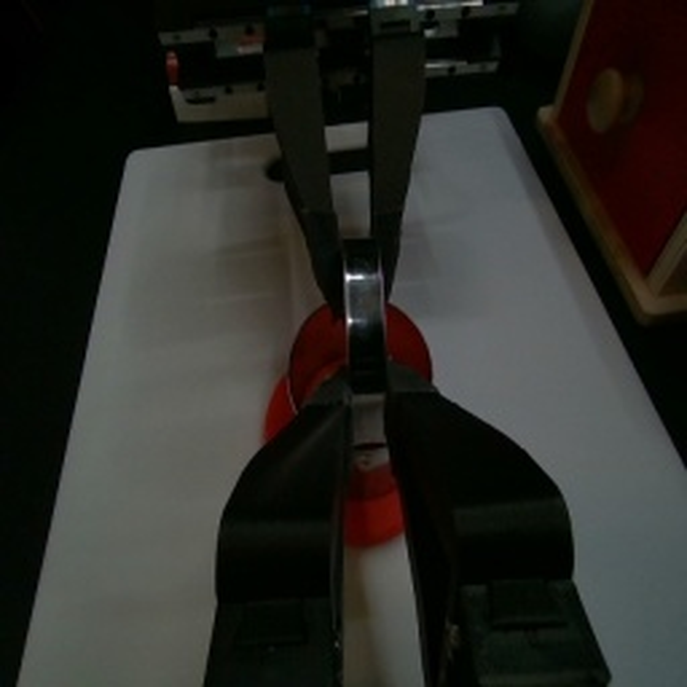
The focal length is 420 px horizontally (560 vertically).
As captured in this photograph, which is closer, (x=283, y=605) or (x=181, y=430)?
(x=283, y=605)

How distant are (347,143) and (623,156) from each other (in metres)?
0.158

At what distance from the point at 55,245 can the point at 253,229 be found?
0.368 ft

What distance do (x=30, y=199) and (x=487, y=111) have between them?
0.302 meters

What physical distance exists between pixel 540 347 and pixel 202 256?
0.181m

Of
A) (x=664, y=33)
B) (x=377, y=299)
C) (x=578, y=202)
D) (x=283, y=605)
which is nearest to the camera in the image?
(x=283, y=605)

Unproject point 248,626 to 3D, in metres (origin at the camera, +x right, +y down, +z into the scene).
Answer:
(-0.015, 0.035, 0.068)

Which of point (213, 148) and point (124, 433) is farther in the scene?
point (213, 148)

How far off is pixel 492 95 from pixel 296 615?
0.316 meters

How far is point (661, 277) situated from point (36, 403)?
0.977 ft

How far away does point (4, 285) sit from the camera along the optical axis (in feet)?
0.730

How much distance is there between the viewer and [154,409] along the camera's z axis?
0.621 feet

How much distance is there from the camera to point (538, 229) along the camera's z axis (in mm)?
244

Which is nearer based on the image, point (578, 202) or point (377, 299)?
point (377, 299)

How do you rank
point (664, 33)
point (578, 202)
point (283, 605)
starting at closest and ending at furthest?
point (283, 605) → point (664, 33) → point (578, 202)

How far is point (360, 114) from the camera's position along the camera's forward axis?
0.299 meters

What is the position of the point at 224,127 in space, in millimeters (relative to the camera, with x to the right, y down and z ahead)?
(-82, -112, 289)

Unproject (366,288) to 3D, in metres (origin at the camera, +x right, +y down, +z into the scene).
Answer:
(0.007, -0.012, 0.124)

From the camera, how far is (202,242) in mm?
237

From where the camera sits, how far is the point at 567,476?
0.581 feet

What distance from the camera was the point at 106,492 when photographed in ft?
0.563

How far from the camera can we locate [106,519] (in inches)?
6.57

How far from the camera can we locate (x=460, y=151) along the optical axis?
276 mm
